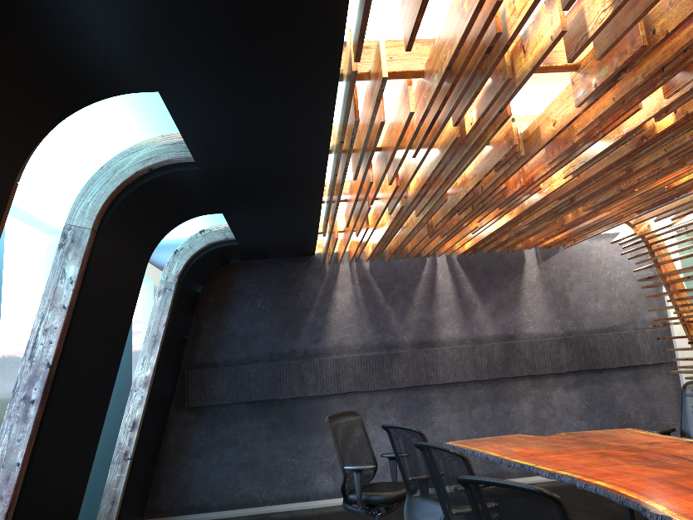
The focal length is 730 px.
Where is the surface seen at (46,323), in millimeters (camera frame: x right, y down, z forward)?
(-1841, 377, 4676)

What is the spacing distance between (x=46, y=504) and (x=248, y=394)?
174 inches

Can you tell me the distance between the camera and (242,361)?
31.5 ft

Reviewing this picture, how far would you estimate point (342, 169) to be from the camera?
195 inches

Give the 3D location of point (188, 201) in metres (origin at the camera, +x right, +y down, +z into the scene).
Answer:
(-1.26, -0.47, 5.85)

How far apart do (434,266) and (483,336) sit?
112 cm

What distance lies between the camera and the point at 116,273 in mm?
5505

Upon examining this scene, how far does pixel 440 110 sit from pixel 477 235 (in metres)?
4.65

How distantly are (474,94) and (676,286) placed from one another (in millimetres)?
5918

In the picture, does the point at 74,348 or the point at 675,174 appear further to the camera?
the point at 675,174

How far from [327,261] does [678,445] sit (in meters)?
5.04

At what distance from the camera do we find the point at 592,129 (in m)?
4.26

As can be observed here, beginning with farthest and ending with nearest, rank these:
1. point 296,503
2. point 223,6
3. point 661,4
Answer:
point 296,503, point 661,4, point 223,6

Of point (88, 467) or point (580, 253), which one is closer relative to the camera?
point (88, 467)

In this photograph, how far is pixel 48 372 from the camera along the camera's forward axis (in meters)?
4.64

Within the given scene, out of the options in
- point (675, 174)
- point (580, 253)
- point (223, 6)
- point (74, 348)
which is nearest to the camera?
point (223, 6)

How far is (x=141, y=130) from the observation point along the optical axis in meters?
5.68

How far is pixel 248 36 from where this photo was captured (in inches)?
116

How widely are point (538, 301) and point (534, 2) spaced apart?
7.77 meters

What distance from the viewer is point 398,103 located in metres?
4.08

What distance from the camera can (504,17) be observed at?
2886 mm

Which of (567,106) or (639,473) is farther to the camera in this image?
(639,473)

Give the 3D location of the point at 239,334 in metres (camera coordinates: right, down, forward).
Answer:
(-1.36, 0.93, 9.64)
